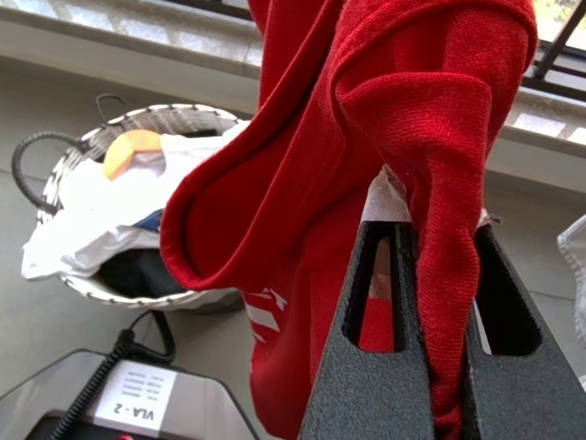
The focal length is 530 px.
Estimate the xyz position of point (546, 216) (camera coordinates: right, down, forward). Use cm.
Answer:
(55.6, -0.6, 110.9)

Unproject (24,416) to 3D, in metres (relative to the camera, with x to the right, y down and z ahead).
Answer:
(-0.410, 0.303, 0.898)

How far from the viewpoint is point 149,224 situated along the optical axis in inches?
34.56

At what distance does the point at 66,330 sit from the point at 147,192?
465mm

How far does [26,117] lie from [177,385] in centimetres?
81.5

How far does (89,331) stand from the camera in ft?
3.893

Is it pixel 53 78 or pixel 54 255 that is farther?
pixel 53 78

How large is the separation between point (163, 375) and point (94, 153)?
389 millimetres

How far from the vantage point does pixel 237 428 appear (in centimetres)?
88.5

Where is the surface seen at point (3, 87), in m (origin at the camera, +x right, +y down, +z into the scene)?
(-0.686, -0.319, 1.389)

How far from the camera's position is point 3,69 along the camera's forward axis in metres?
1.406

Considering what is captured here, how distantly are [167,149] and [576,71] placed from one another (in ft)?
2.397

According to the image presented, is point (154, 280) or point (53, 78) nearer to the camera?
point (154, 280)

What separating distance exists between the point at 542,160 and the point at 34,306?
3.577 ft

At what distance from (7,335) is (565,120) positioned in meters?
1.189

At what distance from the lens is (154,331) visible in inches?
42.16

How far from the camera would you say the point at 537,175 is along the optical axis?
104.4cm

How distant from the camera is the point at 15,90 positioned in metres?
1.386

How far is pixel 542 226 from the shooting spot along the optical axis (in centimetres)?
110.0

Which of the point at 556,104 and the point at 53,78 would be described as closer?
the point at 556,104

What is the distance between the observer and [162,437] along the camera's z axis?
878mm
